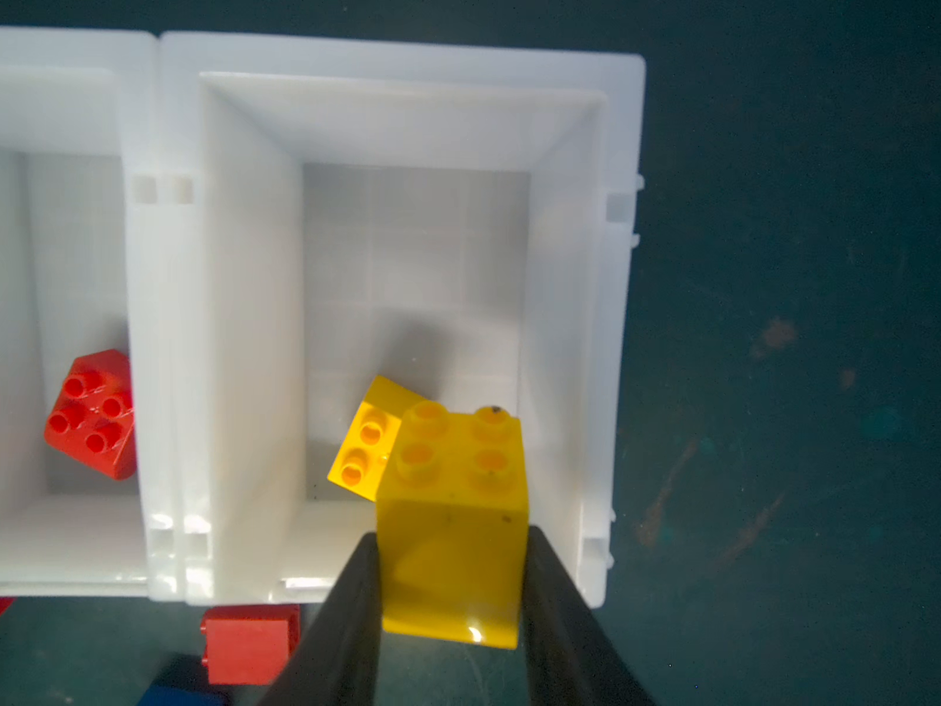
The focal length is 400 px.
the yellow brick at [450, 503] width across: 3.1 centimetres
